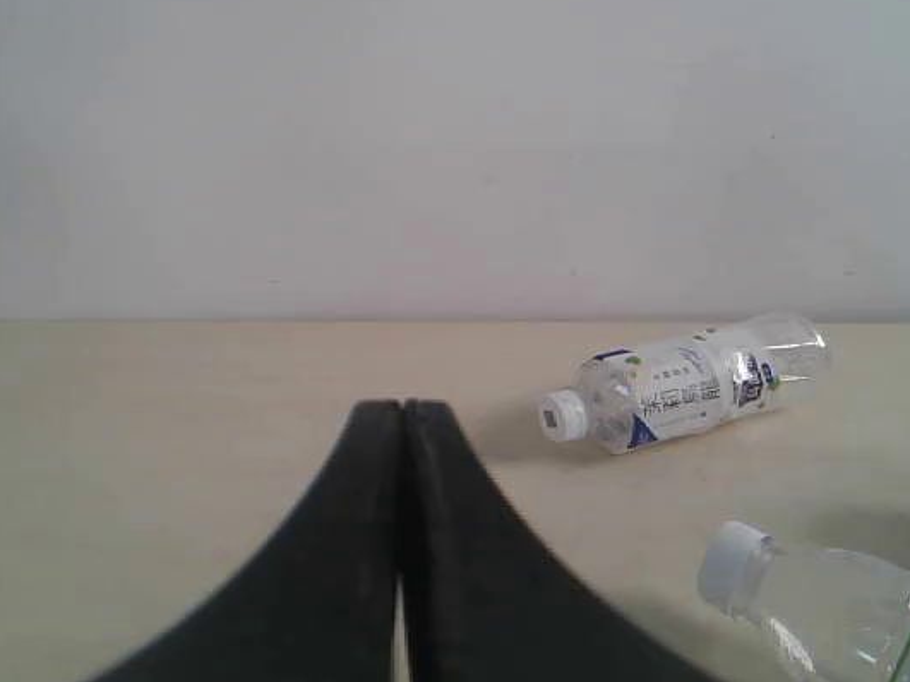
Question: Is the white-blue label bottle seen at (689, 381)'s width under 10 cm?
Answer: Yes.

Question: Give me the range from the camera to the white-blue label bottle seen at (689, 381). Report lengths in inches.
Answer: 20.8 in.

